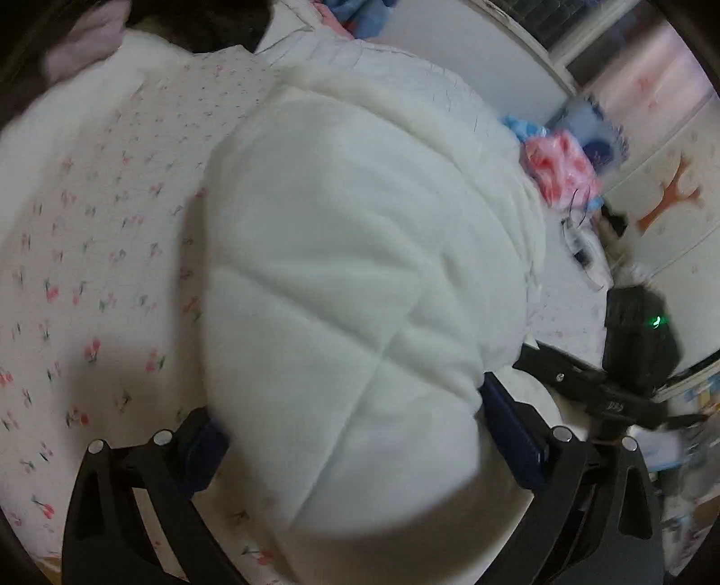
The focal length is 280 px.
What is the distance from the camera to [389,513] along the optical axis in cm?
7.6

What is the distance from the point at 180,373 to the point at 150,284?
2.65 inches

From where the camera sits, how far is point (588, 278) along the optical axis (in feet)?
2.019

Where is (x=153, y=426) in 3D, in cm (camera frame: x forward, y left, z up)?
(11.3, 11.9, -7.1)

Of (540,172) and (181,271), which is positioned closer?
(181,271)

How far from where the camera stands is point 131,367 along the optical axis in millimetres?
121

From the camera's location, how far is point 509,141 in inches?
27.84

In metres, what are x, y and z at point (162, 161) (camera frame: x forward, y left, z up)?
(0.191, 0.193, 0.137)

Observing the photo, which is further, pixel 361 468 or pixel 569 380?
pixel 569 380

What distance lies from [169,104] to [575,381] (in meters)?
0.500

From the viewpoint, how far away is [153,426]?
0.372 ft

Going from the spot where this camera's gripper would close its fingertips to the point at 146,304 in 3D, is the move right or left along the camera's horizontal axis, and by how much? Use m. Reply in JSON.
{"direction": "left", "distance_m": 0.142}

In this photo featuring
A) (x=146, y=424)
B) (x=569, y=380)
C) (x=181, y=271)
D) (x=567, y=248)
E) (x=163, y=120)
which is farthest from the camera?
(x=567, y=248)

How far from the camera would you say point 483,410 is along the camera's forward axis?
0.101m

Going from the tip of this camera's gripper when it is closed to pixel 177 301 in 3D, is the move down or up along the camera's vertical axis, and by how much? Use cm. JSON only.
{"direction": "up", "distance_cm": 3.5}

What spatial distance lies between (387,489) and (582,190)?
3.729 ft

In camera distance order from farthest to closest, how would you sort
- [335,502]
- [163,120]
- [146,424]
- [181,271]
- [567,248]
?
[567,248] > [163,120] > [181,271] > [146,424] > [335,502]

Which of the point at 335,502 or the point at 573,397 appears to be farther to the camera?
the point at 573,397

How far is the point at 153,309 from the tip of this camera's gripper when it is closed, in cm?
14.1

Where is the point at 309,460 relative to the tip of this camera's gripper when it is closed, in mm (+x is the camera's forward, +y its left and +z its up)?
(-52, 17, -16)

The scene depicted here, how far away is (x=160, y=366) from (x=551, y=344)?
48.8cm

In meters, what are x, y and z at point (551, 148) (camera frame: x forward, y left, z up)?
(0.666, -0.639, 0.520)

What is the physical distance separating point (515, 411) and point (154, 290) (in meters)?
0.212

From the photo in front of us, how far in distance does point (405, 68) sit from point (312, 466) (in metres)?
0.922

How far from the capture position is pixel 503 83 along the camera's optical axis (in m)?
0.763

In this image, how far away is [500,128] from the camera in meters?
0.705

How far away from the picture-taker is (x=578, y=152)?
27.89 inches
